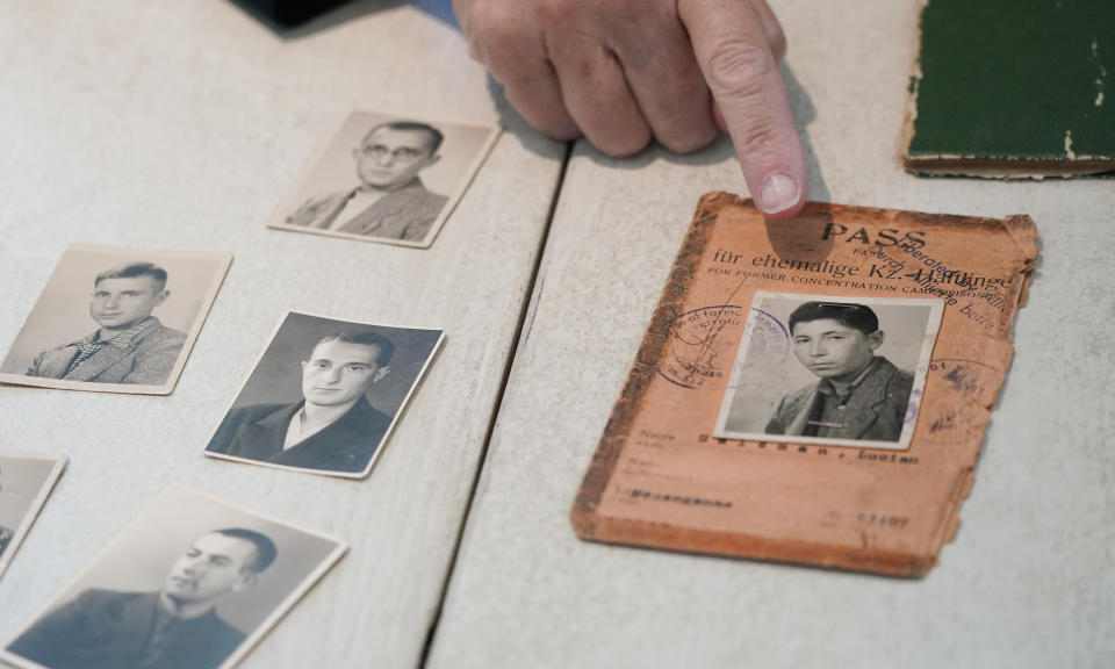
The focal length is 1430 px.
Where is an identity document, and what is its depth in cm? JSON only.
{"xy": [812, 388], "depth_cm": 38.4}
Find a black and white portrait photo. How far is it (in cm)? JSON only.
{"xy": [324, 395], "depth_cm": 40.0}
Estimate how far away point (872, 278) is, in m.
0.41
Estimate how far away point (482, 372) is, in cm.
40.8
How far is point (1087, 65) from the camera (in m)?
0.47
